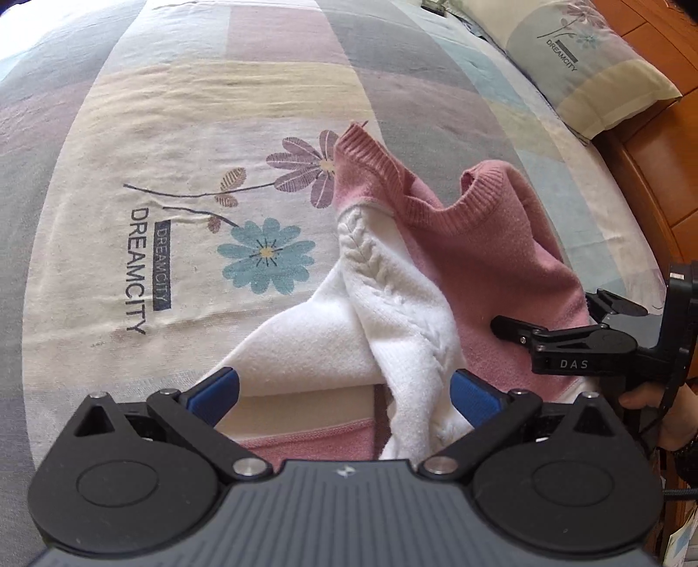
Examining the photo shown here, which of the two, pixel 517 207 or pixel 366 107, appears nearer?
pixel 517 207

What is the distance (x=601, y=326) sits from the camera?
20.2 cm

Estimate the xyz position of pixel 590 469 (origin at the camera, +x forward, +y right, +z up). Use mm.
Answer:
(47, 52, -37)

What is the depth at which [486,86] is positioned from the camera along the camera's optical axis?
0.48 meters

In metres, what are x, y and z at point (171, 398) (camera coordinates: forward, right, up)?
(0.091, -0.056, -0.034)

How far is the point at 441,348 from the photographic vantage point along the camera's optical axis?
0.18m

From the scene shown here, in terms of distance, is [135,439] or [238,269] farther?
[238,269]

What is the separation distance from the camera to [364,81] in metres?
0.35

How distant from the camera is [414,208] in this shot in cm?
22.7

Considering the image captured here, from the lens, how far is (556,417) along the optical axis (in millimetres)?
79

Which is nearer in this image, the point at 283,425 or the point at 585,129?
the point at 283,425

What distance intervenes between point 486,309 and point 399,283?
100mm

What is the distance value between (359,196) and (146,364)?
0.18 metres

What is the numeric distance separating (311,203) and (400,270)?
0.354 feet

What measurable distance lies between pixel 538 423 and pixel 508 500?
47mm

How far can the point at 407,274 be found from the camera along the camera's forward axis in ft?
0.66

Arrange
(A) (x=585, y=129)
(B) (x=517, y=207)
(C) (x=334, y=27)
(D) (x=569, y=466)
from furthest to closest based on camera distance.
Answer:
(A) (x=585, y=129), (C) (x=334, y=27), (B) (x=517, y=207), (D) (x=569, y=466)

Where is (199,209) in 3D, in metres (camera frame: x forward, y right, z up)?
(0.233, -0.116, 0.067)

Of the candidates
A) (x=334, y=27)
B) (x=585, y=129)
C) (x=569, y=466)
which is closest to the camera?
(x=569, y=466)

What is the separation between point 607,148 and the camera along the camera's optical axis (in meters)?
0.59

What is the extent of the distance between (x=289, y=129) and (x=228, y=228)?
0.13 meters

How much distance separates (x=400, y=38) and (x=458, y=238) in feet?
1.59

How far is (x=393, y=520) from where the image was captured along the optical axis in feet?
0.15
